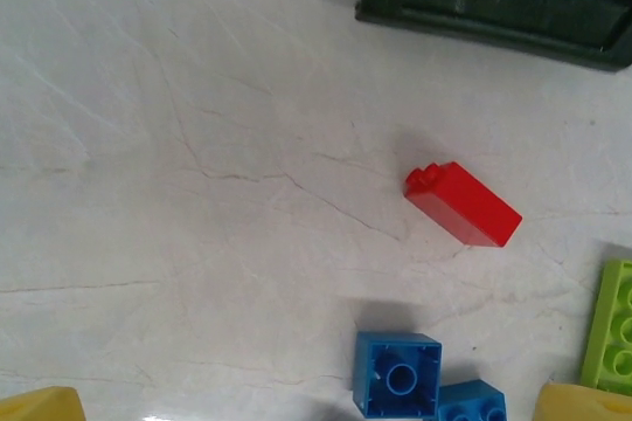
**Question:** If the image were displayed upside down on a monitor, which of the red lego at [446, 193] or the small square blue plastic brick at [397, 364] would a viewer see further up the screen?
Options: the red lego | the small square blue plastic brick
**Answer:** the small square blue plastic brick

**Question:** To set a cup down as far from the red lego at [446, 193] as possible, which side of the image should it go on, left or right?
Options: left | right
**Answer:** left

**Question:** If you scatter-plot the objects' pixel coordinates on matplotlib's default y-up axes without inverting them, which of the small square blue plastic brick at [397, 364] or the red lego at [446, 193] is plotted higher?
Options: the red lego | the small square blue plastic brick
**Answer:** the small square blue plastic brick

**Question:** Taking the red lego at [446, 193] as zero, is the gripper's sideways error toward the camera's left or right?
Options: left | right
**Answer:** left

